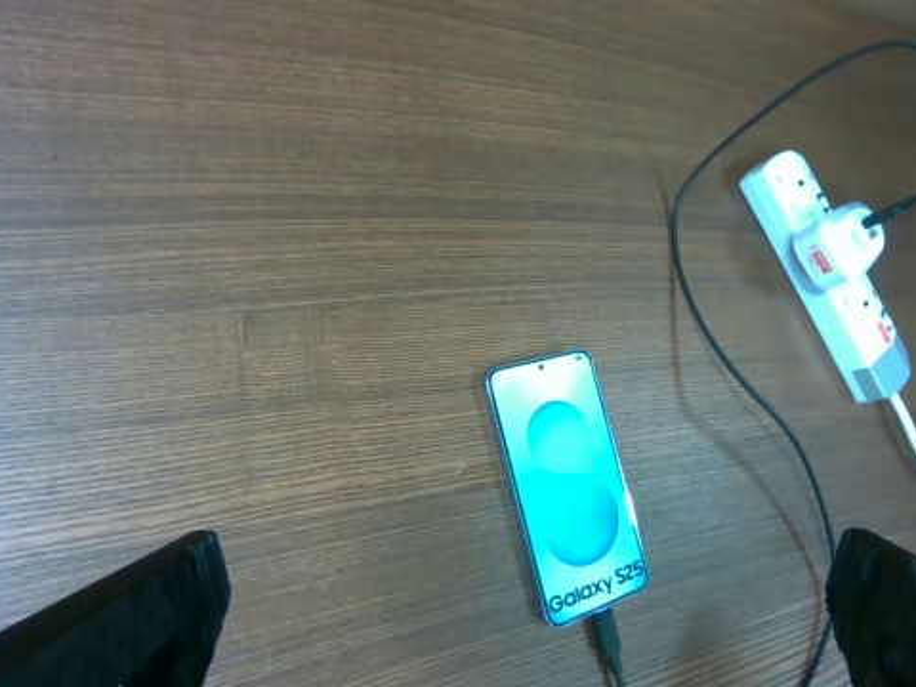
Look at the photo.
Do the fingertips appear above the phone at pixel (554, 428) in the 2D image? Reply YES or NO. NO
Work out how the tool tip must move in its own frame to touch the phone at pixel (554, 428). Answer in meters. 0.013 m right / 0.129 m down / 0.231 m forward
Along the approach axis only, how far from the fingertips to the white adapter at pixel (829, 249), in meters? 0.352 m
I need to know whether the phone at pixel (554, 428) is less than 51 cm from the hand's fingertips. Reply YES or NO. YES
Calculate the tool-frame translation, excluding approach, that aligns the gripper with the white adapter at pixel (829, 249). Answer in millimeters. 211 mm right / 58 mm down
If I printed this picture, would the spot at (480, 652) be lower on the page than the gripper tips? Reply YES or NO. YES
